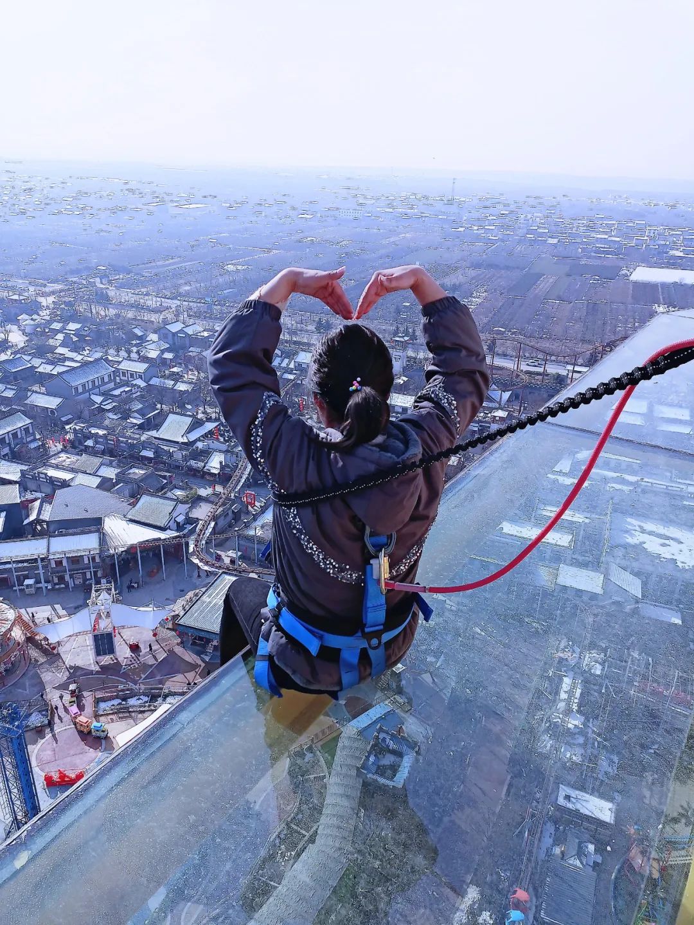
Looking at the picture, what's the actual width of the blue safety harness (m)?
0.37 m
